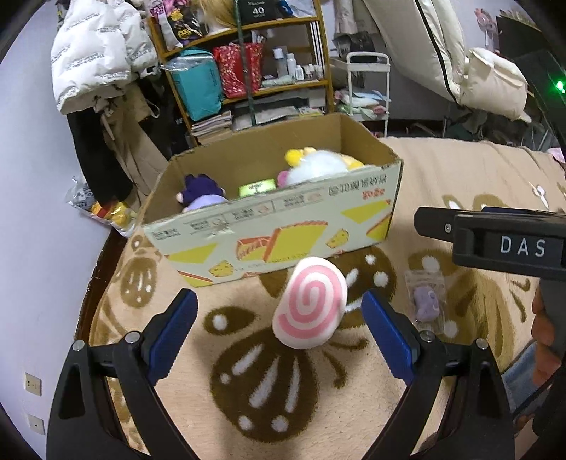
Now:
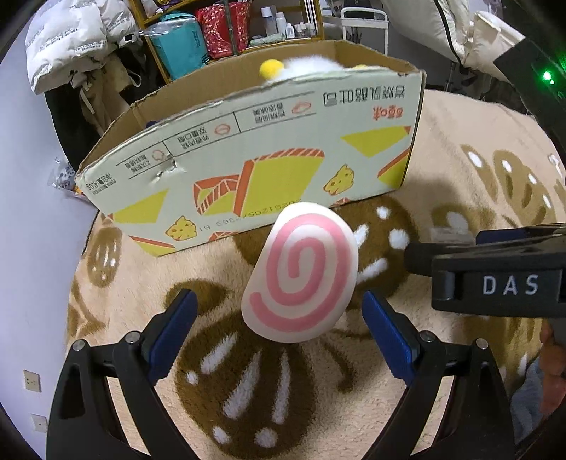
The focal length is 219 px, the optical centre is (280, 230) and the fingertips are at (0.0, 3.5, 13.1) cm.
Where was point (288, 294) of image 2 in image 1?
[303, 315]
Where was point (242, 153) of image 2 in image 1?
[274, 223]
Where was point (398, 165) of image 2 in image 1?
[382, 225]
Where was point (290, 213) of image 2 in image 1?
[304, 264]
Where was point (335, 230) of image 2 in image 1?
[332, 276]
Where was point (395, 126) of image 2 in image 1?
[379, 201]
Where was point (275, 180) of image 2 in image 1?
[293, 240]
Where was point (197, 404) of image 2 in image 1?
[227, 399]
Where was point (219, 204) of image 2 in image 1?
[253, 254]
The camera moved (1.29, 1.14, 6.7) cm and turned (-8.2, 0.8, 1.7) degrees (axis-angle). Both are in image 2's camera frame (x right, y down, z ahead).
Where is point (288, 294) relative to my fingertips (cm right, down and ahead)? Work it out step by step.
Same point in image 1: (303, 315)
Lens distortion: too large to triangulate
Estimated depth ≈ 10.3 cm
Right of the camera = (x − centre x) × depth ÷ focal length = (288 − 280) × 10.3 ÷ 219 = 0.4 cm
Down from the camera = (y − centre y) × depth ÷ focal length = (294 − 230) × 10.3 ÷ 219 = 3.0 cm
From the fingertips = (right, down, depth) − fingertips = (0.4, 3.0, 10.3) − (0.0, 3.5, 13.1) = (0.4, -0.5, -2.8) cm
Would the fingertips close on that exact spot? maybe
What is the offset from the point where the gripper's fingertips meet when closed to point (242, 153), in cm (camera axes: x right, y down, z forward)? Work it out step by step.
Same point in image 1: (274, 223)
Lens distortion: too large to triangulate
Estimated depth ≈ 11.6 cm
Right of the camera ≈ -2.1 cm
Down from the camera ≈ -4.3 cm
From the fingertips = (right, down, depth) − fingertips = (-2.1, -4.3, 11.6) − (0.0, 3.5, 13.1) = (-2.1, -7.8, -1.5) cm
Would the fingertips close on that exact spot? no
